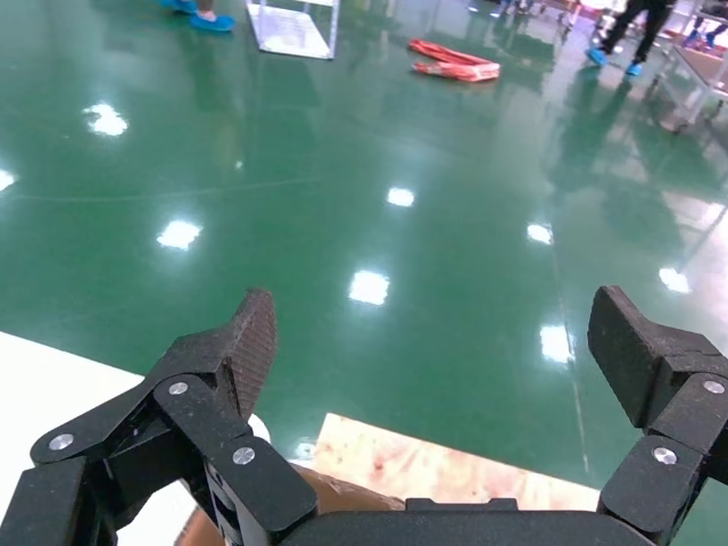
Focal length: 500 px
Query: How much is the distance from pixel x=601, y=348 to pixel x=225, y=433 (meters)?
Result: 0.107
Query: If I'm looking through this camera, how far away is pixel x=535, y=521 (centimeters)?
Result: 6.7
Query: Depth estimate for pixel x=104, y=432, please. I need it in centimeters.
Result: 9.3
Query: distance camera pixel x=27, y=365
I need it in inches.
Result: 21.4
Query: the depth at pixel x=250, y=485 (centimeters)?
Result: 7.8
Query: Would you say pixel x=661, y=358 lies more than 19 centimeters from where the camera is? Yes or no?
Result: no
